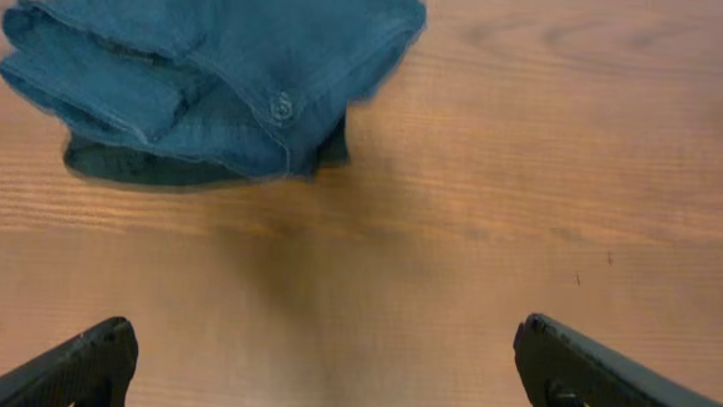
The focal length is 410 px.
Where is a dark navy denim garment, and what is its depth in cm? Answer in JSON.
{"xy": [198, 67], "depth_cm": 28.7}
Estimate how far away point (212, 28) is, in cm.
31.9
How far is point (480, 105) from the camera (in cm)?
42.7
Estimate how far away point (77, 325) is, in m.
0.32
